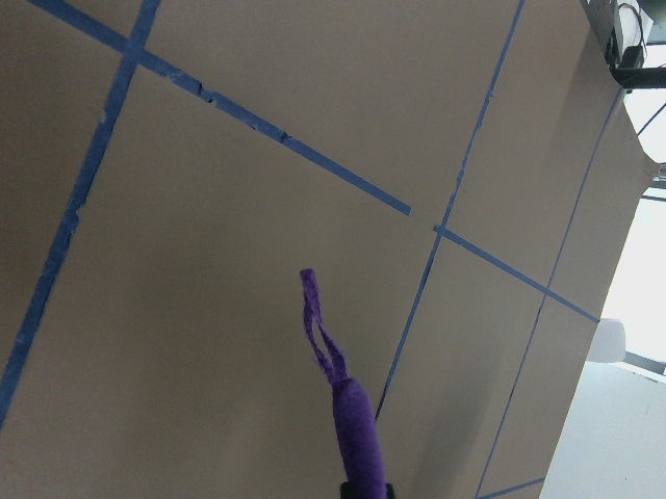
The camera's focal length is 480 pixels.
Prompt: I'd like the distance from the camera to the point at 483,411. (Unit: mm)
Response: Approximately 803 mm.

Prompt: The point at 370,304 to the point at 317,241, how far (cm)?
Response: Approximately 11.6 cm.

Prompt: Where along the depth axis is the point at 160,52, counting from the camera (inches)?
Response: Approximately 12.0 in.

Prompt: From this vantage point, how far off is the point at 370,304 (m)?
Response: Approximately 0.520 m.

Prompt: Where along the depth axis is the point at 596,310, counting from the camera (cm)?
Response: Approximately 114.4 cm.

